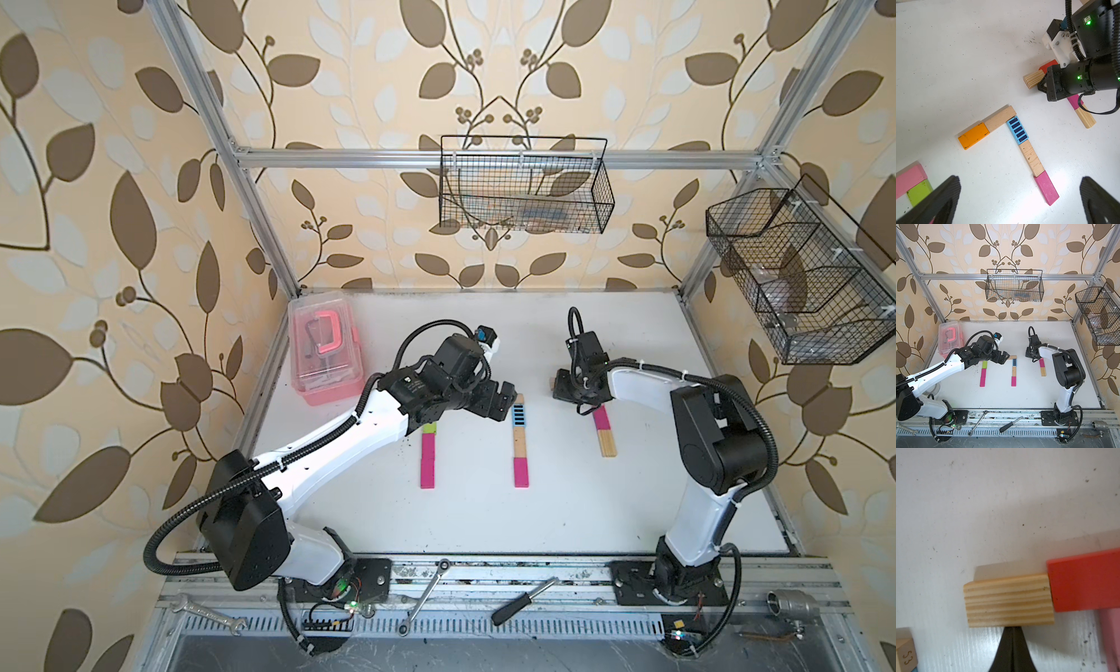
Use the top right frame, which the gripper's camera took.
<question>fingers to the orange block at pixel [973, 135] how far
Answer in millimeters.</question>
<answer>193</answer>
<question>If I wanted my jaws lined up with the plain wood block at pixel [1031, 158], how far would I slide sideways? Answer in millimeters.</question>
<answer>right: 23</answer>
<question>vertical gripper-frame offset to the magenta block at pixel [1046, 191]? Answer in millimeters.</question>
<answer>down: 174</answer>
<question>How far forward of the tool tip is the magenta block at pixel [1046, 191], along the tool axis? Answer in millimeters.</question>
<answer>103</answer>
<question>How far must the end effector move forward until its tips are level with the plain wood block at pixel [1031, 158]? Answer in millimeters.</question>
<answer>141</answer>
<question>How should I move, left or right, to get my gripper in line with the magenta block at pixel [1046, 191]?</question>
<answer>right</answer>
